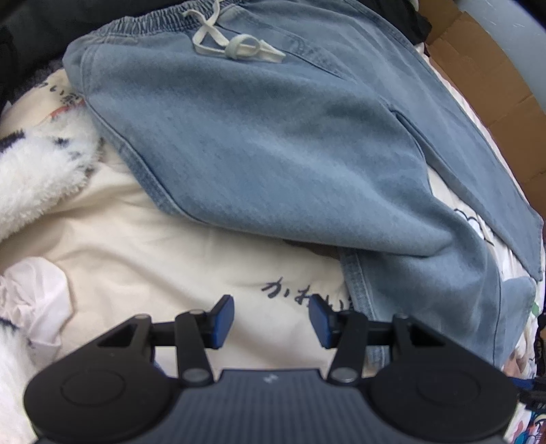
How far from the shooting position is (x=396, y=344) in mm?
75

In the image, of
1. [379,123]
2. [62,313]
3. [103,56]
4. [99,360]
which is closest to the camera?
[99,360]

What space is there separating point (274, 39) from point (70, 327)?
15.92 inches

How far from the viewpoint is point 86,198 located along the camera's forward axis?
0.169 metres

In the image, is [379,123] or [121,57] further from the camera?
[379,123]

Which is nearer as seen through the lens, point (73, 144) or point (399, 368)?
point (399, 368)

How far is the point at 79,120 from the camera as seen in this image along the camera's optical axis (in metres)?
0.195

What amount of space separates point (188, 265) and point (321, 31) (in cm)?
37.6

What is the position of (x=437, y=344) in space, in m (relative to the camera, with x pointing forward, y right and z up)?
(0.070, 0.059, -0.037)

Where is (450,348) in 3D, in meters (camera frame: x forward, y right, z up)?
(0.062, 0.059, -0.035)

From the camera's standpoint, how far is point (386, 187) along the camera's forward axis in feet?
0.710

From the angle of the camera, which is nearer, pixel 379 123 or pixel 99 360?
pixel 99 360

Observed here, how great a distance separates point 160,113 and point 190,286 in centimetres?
14.7

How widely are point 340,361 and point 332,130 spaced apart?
0.210 m

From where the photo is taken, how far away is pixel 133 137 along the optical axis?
6.12 inches

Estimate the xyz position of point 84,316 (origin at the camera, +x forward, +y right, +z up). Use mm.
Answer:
(174, -168, -69)

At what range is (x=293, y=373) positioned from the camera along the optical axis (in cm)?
6.2

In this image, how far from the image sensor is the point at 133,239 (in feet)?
0.669

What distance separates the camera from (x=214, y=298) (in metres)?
0.210

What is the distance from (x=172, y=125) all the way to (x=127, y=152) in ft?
0.130

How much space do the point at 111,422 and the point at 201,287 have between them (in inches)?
6.96

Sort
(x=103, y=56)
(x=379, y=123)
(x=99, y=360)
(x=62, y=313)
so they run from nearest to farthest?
(x=99, y=360) → (x=103, y=56) → (x=62, y=313) → (x=379, y=123)

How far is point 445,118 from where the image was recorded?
0.315 m
